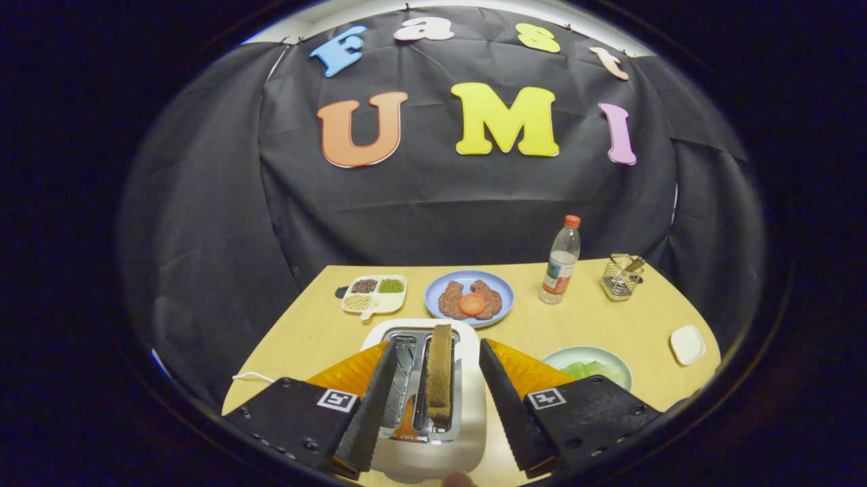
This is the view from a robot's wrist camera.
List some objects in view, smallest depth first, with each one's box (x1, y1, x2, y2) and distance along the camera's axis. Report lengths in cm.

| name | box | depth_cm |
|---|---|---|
| light green plate | [543, 346, 633, 392] | 29.1 |
| clear plastic bottle | [539, 215, 580, 304] | 40.5 |
| tomato slice | [459, 292, 486, 316] | 46.9 |
| brown steak | [471, 280, 502, 319] | 48.0 |
| brown steak | [439, 281, 469, 320] | 49.5 |
| white divided tray | [341, 275, 407, 321] | 50.0 |
| blue plate | [425, 270, 515, 329] | 53.8 |
| colorful foam letter | [451, 83, 559, 157] | 54.6 |
| colorful foam letter | [317, 91, 408, 168] | 61.5 |

